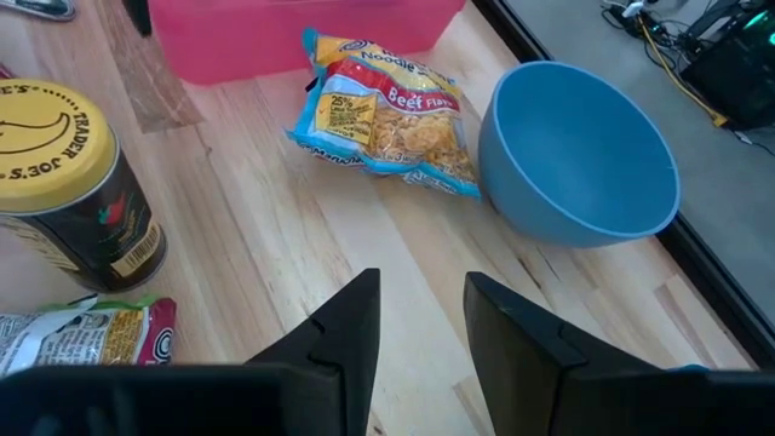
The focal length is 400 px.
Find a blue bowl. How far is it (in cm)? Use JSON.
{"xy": [579, 175], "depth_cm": 33.8}
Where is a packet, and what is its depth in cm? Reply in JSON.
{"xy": [380, 125], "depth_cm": 26.2}
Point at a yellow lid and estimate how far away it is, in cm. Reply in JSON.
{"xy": [57, 143], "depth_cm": 13.3}
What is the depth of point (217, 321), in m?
0.222
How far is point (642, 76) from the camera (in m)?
2.219
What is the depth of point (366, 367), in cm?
7.9
